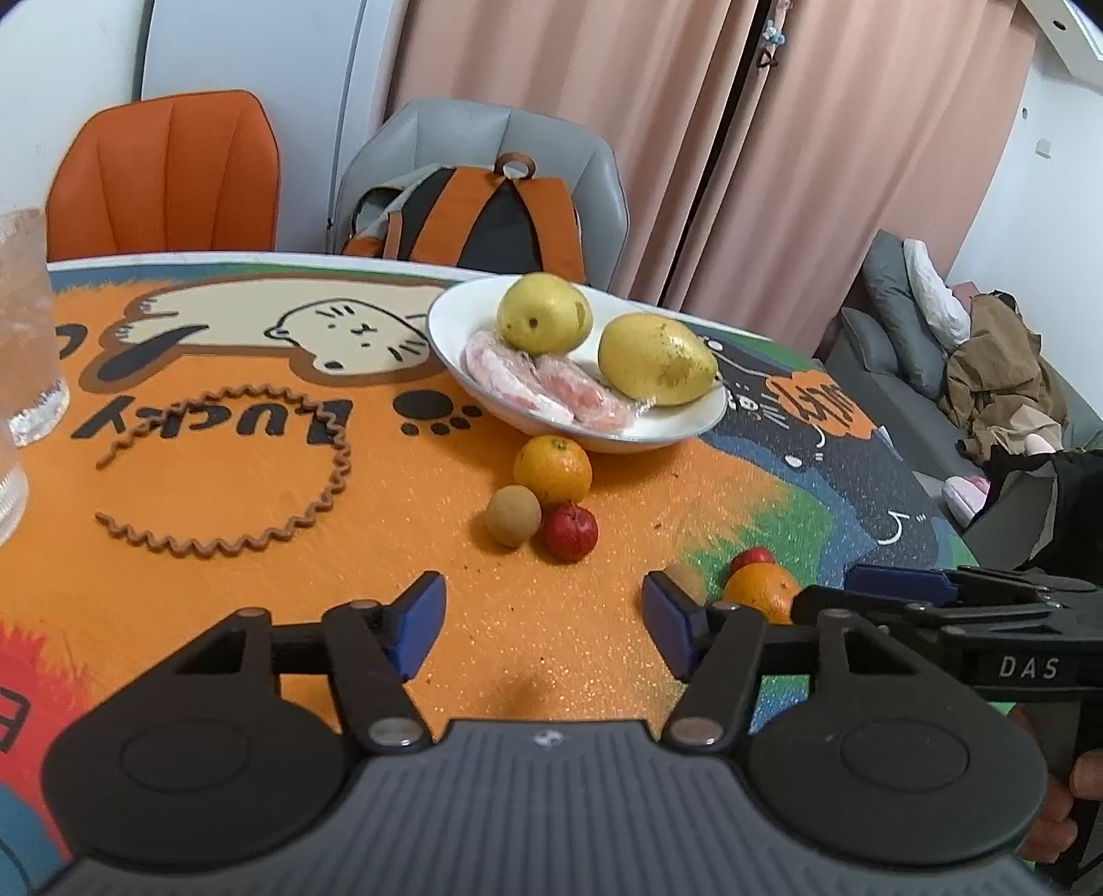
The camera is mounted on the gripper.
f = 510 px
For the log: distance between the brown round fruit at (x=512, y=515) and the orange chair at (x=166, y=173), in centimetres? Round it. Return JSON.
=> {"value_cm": 99}
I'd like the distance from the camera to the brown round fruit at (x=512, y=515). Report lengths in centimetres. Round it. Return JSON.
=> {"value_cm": 23}
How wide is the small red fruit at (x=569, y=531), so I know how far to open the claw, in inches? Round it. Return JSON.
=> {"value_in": 1}
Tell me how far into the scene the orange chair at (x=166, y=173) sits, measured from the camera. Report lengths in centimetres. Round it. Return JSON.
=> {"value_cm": 65}
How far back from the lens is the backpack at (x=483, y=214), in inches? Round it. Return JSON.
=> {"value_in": 27}
